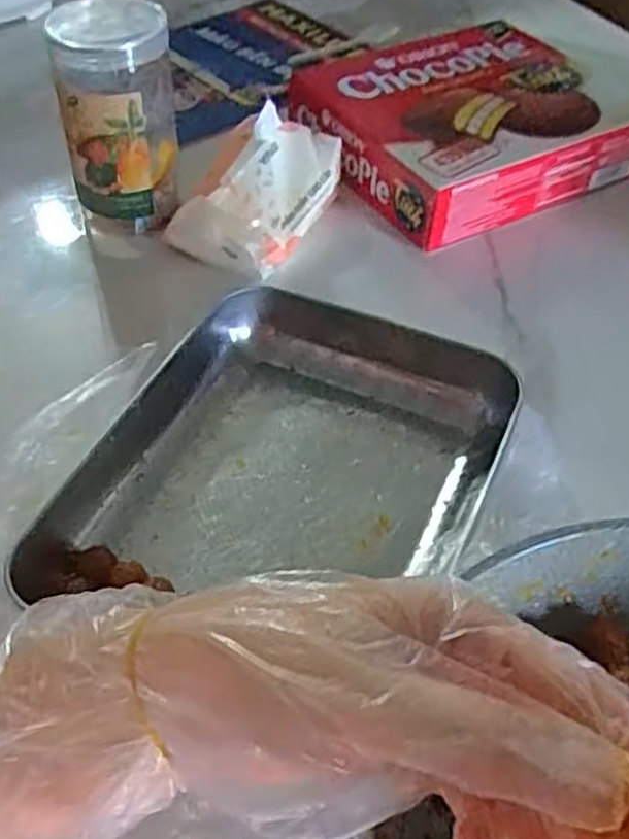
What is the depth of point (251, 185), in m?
0.588
